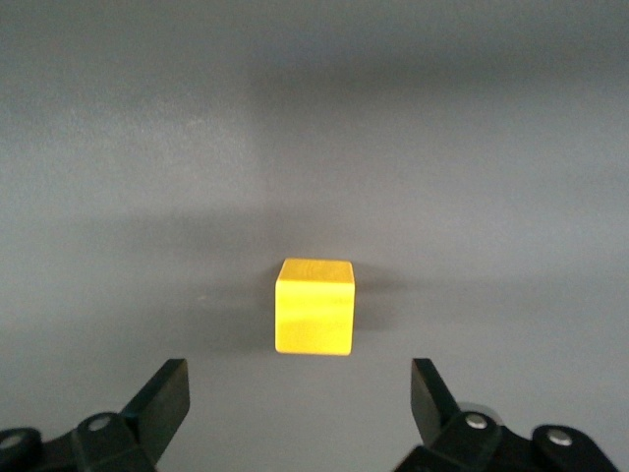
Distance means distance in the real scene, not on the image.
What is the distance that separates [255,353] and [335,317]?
0.098 m

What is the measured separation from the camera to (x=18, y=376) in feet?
1.026

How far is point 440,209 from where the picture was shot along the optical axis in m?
0.271

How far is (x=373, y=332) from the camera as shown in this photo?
29.4 cm

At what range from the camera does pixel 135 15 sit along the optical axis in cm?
24.8

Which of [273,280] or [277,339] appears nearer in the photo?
[277,339]

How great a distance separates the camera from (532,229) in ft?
0.893

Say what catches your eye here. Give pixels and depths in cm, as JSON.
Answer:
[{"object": "block", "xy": [314, 306], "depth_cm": 23.5}]

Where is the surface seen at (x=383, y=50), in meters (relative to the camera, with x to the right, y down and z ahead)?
(0.044, -0.123, 0.248)

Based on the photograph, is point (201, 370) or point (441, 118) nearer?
point (441, 118)

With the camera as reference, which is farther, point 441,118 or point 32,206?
point 32,206

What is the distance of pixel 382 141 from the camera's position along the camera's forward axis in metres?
0.261

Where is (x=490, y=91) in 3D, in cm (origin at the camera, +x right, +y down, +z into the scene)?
(11.6, -9.7, 25.2)

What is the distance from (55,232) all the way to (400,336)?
0.898ft

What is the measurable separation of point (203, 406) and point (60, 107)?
25.2cm

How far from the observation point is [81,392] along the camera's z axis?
0.315 metres

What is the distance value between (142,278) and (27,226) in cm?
9.4

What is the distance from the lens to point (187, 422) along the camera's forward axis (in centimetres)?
31.8
